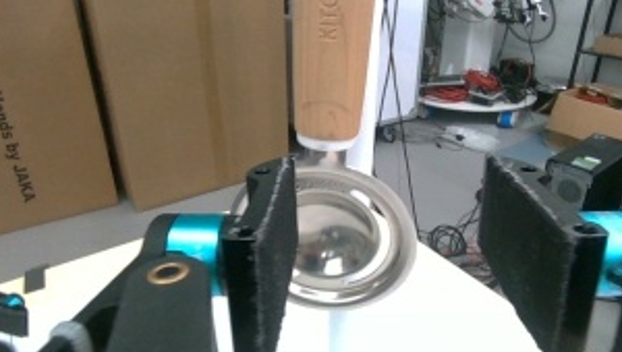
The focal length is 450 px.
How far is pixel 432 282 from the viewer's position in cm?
52.5

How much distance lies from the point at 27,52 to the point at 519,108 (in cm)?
251.1

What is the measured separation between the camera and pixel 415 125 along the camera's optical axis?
2.76 meters

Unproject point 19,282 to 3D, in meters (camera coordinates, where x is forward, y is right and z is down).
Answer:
(0.565, -0.349, 0.129)

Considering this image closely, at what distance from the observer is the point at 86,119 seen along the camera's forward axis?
69.90 inches

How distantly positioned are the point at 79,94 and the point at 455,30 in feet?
7.11

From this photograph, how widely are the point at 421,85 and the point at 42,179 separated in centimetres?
212.1

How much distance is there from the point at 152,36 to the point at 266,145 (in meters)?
0.69

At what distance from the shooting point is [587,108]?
218.1 centimetres

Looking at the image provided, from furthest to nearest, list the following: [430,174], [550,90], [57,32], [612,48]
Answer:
1. [550,90]
2. [612,48]
3. [430,174]
4. [57,32]

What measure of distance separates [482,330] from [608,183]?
51.70 inches

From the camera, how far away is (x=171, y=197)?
6.440 ft

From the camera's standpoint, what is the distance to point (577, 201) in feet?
4.69

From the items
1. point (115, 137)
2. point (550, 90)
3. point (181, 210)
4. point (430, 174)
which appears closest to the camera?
point (115, 137)

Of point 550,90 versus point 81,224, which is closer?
point 81,224

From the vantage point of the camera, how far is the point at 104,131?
6.259 feet

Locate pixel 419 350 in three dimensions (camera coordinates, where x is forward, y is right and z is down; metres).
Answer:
(0.430, 0.106, 0.170)

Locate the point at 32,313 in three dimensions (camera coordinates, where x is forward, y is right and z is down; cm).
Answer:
(51.5, -30.5, 15.1)

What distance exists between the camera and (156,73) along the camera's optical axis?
175.5 centimetres

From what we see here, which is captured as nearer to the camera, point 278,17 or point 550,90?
point 278,17

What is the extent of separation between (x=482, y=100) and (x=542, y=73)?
0.67m

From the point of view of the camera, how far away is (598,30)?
2.65 m
